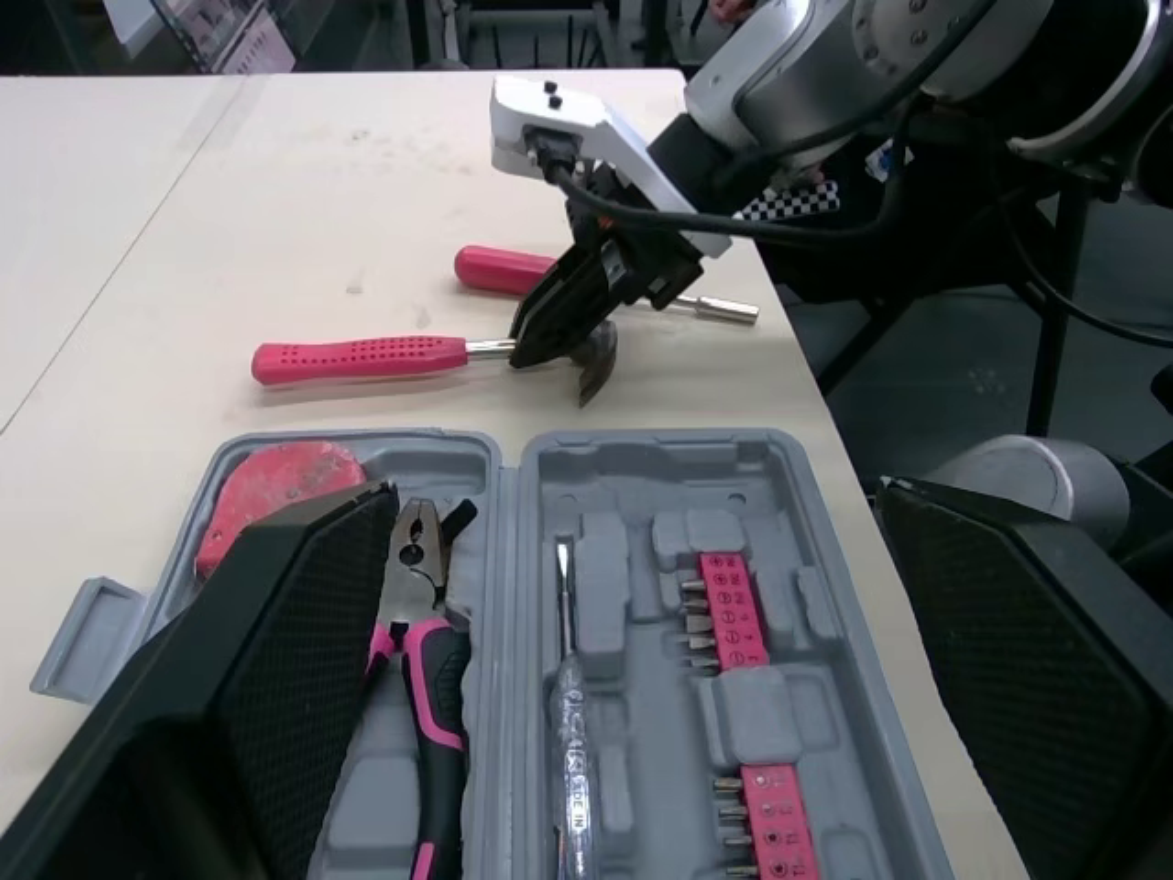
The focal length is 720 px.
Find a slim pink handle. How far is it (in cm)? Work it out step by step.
Location: (400, 356)
Endpoints: (251, 364), (465, 354)
Size in the image = sqrt((465 - 251)**2 + (364 - 354)**2) = 214 px
Physical size ~ 10.0 cm
Depth = focal length * physical size / size in the image = 720 * 10.0 / 214 = 33.6 cm
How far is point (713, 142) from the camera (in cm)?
29.0
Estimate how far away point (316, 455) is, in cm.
28.6
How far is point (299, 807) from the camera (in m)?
0.069
